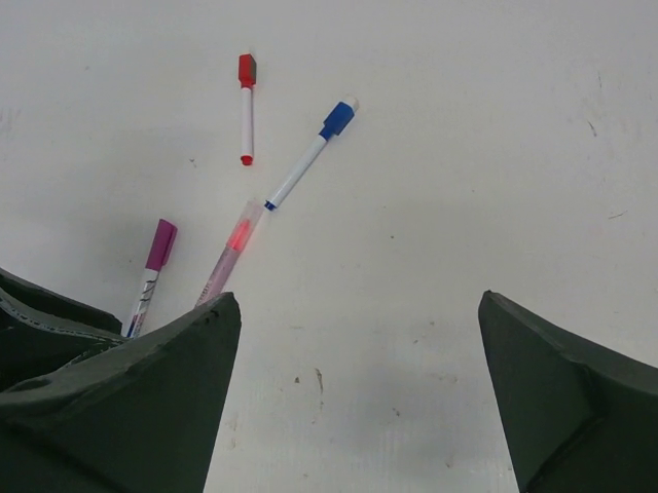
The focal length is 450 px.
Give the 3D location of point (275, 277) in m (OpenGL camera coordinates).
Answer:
(-0.040, -0.023, -0.336)

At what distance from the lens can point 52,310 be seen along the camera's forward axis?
0.764 feet

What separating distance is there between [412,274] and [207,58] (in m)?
0.284

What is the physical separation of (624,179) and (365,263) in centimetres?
19.0

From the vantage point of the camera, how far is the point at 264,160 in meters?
0.371

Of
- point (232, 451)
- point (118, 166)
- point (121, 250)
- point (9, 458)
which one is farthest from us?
point (118, 166)

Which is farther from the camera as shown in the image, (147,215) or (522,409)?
(147,215)

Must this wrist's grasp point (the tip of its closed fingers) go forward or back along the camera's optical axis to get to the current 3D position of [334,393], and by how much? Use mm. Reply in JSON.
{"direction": "forward", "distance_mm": 150}

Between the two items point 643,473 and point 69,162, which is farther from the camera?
point 69,162

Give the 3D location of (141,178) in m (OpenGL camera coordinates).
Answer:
(-0.162, 0.059, -0.399)

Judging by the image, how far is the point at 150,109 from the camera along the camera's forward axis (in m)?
0.421

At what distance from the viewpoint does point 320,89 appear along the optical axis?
37.9cm

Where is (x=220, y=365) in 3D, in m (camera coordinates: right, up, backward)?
(-0.031, -0.035, -0.132)

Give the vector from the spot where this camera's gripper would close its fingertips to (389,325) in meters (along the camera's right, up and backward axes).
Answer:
(0.031, -0.035, -0.154)

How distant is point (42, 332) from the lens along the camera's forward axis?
0.730 ft

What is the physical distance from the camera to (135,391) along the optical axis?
8.4cm

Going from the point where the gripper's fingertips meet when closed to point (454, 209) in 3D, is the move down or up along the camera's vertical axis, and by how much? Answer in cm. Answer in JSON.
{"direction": "up", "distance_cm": 4.6}

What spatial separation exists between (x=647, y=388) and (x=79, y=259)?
0.413 m

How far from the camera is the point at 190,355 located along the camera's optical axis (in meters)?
0.110

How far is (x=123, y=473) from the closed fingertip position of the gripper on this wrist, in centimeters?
8.5

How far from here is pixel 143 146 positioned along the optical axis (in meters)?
0.409

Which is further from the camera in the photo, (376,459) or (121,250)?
(121,250)

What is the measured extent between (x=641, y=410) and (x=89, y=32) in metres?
0.564

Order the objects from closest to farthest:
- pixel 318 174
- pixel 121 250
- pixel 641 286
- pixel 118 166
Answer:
pixel 641 286 < pixel 318 174 < pixel 121 250 < pixel 118 166

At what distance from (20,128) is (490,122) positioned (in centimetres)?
44.4

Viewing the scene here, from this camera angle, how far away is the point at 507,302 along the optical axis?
5.00 inches

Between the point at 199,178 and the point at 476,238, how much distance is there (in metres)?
0.231
